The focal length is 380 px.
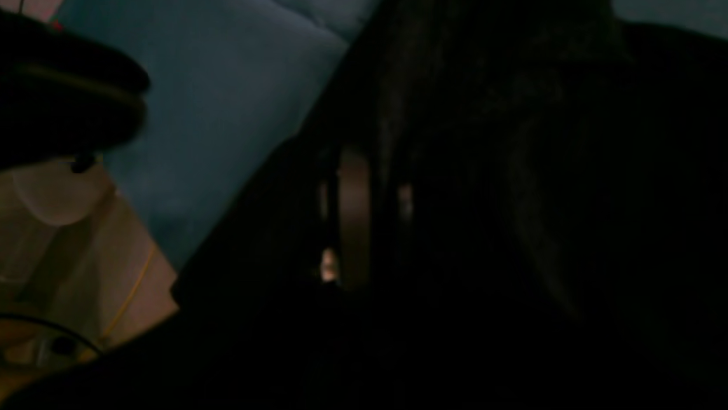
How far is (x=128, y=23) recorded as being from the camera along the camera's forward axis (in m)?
0.345

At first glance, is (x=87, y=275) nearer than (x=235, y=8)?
No

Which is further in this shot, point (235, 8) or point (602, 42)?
point (235, 8)

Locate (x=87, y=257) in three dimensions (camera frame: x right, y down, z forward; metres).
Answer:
(-1.172, 0.221, 1.657)

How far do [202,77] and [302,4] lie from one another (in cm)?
9.2

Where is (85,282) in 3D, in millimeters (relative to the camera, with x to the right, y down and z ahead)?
(-1166, 321, 1640)

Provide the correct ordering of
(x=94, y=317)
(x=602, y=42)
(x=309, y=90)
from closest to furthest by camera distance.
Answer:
(x=602, y=42) < (x=309, y=90) < (x=94, y=317)

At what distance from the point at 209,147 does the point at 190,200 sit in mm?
37

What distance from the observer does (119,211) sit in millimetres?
1611

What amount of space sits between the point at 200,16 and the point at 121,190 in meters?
0.146

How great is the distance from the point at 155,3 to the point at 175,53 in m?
0.072

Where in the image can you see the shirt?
[555, 182]

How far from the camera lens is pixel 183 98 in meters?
0.281

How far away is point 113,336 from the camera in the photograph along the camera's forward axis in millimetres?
1511

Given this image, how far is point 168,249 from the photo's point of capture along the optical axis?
25.9 centimetres

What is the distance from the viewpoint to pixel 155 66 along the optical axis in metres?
0.310

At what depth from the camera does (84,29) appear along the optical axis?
388 millimetres

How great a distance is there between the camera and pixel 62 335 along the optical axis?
1.637 m
